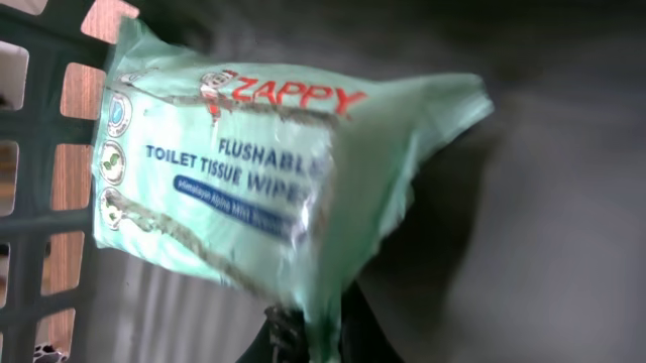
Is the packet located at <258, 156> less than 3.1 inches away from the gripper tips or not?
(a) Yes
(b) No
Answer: (a)
